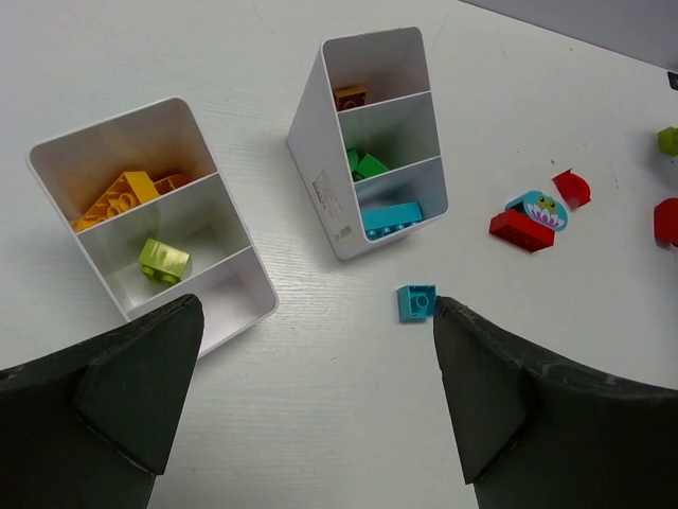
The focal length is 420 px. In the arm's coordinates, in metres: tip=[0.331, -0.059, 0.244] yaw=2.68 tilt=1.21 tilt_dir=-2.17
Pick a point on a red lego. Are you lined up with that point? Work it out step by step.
Red lego: pixel (512, 225)
Going straight down, the gripper lands at: (234, 353)
Error right in the image ≈ 0.282 m
Error up in the image ≈ 0.141 m
Image right, in the arm's axes = (cos(yaw), sin(yaw)) = (cos(2.68), sin(2.68)) = (-0.895, 0.445)
Image up, in the arm's axes = (-sin(yaw), cos(yaw)) = (-0.445, -0.895)
Move = error right × image right + error up × image up = 0.282 × (-0.895, 0.445) + 0.141 × (-0.445, -0.895) = (-0.315, -0.001) m
Goal = tip + move = (0.331, -0.059) + (-0.315, -0.001) = (0.016, -0.060) m
Distance to move = √((-0.315)² + (-0.001)²) = 0.315 m
Lined up (within 0.02 m)? 0.315 ≥ 0.02, so no
